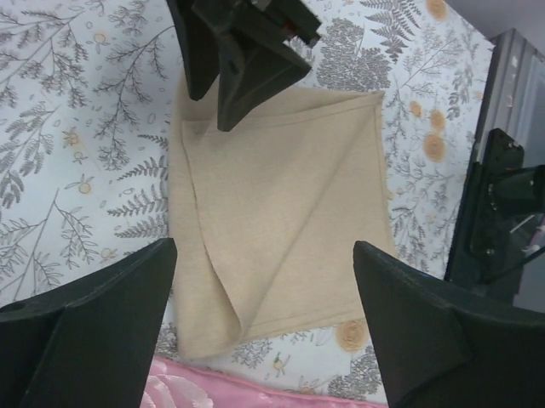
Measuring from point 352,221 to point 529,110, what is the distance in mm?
409

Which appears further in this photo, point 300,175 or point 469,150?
point 469,150

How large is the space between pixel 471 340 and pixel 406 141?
1.290 ft

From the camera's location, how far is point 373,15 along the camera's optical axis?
0.42 meters

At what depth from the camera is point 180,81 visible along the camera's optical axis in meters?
0.31

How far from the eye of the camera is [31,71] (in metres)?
0.27

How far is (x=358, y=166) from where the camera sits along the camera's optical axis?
0.38 metres

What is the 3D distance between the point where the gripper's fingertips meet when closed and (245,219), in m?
0.17

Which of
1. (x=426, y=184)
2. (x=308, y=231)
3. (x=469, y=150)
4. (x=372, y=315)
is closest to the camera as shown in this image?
(x=372, y=315)

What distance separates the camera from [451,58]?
47.4cm

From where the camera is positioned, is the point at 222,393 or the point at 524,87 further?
the point at 524,87

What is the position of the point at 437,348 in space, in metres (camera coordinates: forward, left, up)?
(0.077, -0.040, -0.033)

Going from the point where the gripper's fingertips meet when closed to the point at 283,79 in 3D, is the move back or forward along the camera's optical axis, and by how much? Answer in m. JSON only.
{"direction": "forward", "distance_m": 0.080}

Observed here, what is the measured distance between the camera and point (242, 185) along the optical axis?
0.32 metres

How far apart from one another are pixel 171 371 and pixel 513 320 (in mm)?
253

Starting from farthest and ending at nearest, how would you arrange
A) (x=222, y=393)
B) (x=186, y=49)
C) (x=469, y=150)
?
(x=469, y=150)
(x=222, y=393)
(x=186, y=49)

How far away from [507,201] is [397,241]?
175 mm

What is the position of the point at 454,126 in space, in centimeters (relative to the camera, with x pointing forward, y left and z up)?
(45.6, -26.0, 11.1)

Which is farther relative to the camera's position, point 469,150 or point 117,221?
point 469,150

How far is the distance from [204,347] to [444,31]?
0.52 meters

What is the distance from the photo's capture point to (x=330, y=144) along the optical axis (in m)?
0.37

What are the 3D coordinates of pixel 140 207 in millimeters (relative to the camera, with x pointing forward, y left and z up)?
(285, 107, -1)

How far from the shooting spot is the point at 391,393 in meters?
0.10

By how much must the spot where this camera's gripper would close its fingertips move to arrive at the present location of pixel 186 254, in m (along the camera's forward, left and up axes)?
(0.137, 0.066, -0.023)

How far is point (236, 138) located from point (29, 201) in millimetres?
179

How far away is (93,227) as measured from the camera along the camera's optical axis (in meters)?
0.27

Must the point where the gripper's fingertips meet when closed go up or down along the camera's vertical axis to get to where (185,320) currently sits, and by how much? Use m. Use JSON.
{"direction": "down", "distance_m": 0.073}
